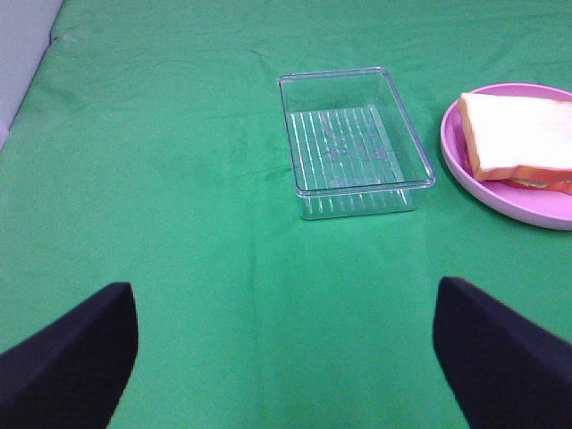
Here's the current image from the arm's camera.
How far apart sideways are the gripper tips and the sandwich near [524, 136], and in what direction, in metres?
Right: 0.251 m
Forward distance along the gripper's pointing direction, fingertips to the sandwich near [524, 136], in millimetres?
344 mm
